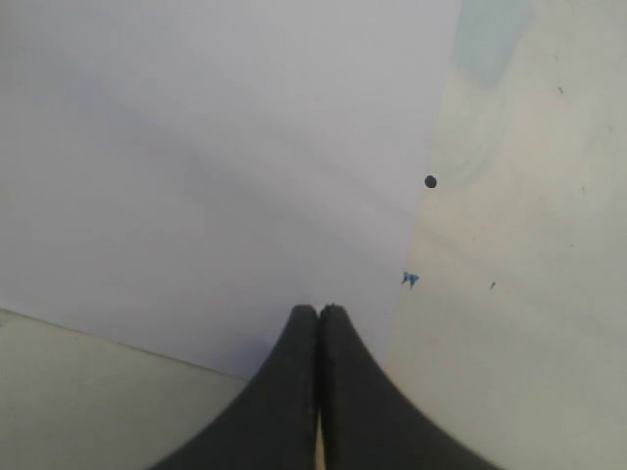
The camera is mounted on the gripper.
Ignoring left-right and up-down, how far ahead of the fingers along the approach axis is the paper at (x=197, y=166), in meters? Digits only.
0.024

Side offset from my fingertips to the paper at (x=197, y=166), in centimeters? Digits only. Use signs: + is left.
3.2

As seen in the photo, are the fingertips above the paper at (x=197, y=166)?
no

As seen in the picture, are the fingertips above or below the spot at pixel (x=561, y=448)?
above

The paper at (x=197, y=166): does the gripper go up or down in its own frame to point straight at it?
up

